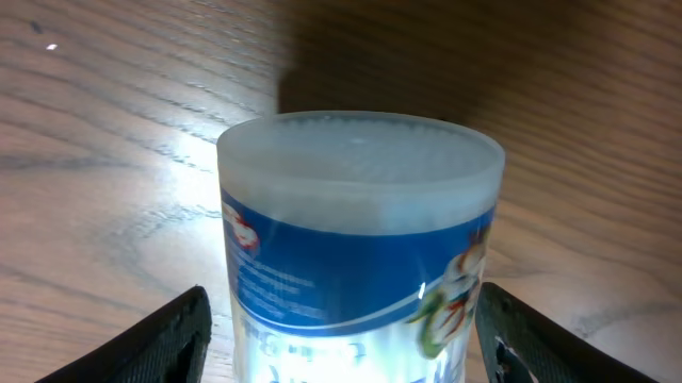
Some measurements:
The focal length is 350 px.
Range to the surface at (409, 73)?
Close to 5.0 in.
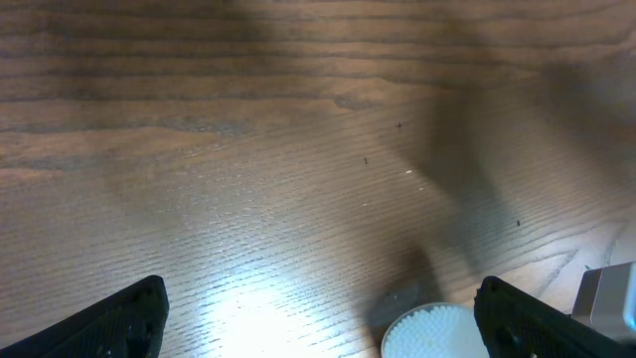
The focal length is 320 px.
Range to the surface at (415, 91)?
Close to 9.8 in.
